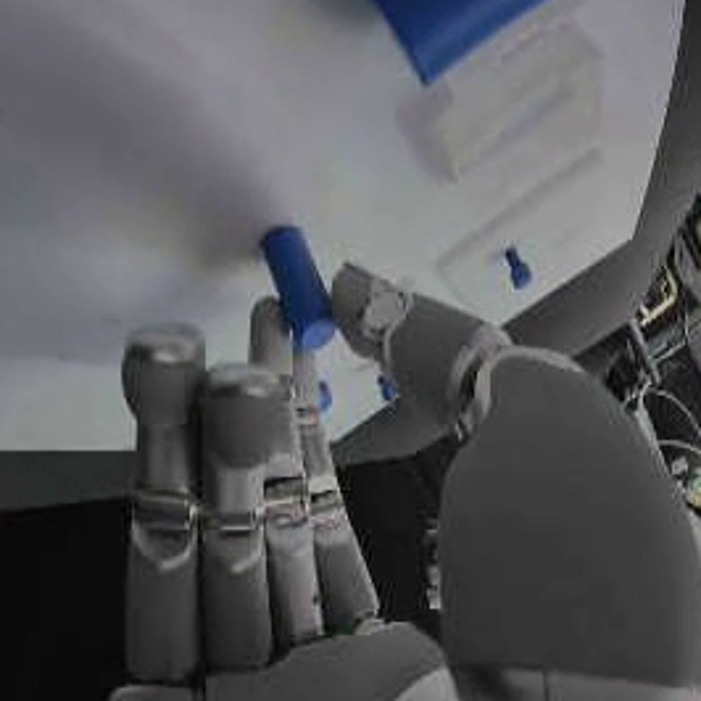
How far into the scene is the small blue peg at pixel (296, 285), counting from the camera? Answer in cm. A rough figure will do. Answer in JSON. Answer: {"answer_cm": 12}
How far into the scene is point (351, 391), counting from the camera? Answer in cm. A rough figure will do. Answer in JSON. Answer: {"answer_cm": 33}
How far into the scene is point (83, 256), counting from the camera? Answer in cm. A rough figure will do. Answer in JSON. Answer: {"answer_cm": 11}
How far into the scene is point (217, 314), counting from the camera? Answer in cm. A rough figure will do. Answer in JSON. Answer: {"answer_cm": 17}
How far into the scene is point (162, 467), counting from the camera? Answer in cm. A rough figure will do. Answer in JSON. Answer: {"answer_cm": 8}
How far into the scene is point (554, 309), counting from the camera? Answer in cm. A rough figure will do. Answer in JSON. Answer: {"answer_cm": 37}
